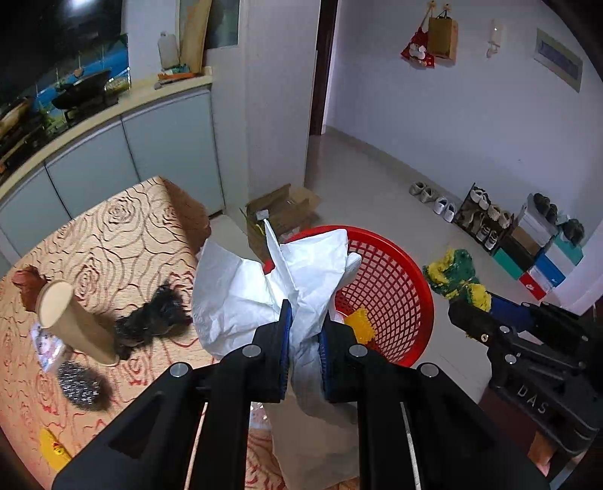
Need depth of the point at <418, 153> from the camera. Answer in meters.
1.581m

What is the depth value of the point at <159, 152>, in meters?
0.764m

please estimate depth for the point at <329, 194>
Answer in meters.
1.462m

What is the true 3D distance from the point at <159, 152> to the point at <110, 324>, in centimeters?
83.9cm

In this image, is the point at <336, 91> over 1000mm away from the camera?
Yes

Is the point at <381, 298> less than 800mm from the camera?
Yes

